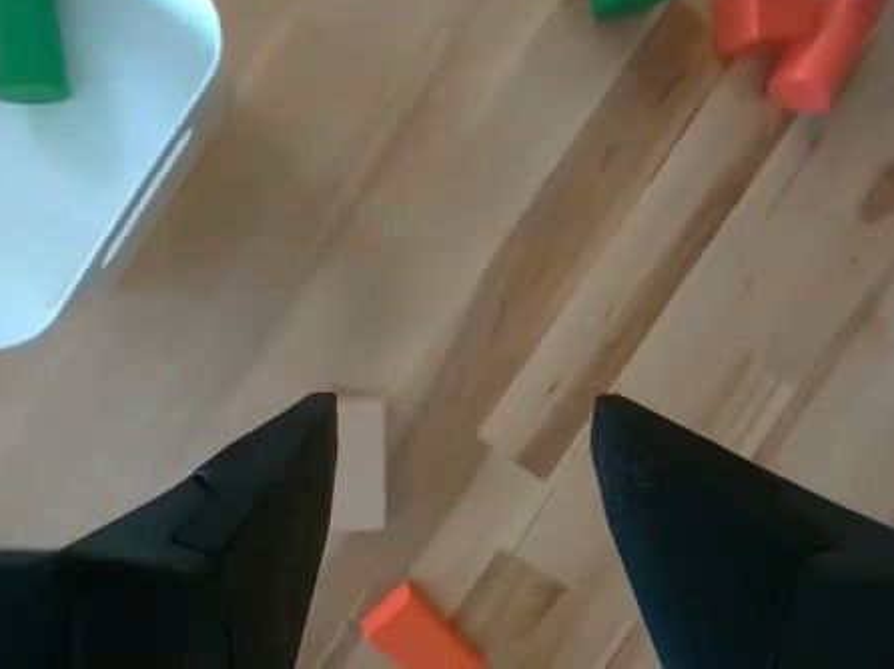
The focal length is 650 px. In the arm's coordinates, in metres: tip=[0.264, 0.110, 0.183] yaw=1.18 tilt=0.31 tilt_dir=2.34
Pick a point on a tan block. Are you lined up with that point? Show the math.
Tan block: at (355, 463)
Spot straight below the gripper: (386, 329)
Error right in the picture ≈ -0.015 m
Error up in the picture ≈ -0.063 m
Picture right, in the arm's axes = (cos(yaw), sin(yaw)) = (cos(1.18), sin(1.18)) = (0.381, 0.925)
Picture up, in the arm's axes = (-sin(yaw), cos(yaw)) = (-0.925, 0.381)
Move = error right × picture right + error up × picture up = -0.015 × (0.381, 0.925) + (-0.063) × (-0.925, 0.381) = (0.053, -0.038) m
New position = tip + move = (0.264, 0.110) + (0.053, -0.038) = (0.317, 0.072) m
Length of the move = √(0.053² + (-0.038)²) = 0.065 m
Lined up (within 0.02 m)? 0.065 ≥ 0.02, so no
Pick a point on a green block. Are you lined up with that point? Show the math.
Green block: at (11, 23)
Spot straight below the gripper: (386, 329)
Error right in the picture ≈ -0.144 m
Error up in the picture ≈ 0.122 m
Picture right, in the arm's axes = (cos(yaw), sin(yaw)) = (cos(1.18), sin(1.18)) = (0.381, 0.925)
Picture up, in the arm's axes = (-sin(yaw), cos(yaw)) = (-0.925, 0.381)
Move = error right × picture right + error up × picture up = -0.144 × (0.381, 0.925) + 0.122 × (-0.925, 0.381) = (-0.168, -0.087) m
New position = tip + move = (0.264, 0.110) + (-0.168, -0.087) = (0.096, 0.023) m
Length of the move = √((-0.168)² + (-0.087)²) = 0.189 m
Lined up (within 0.02 m)? 0.189 ≥ 0.02, so no
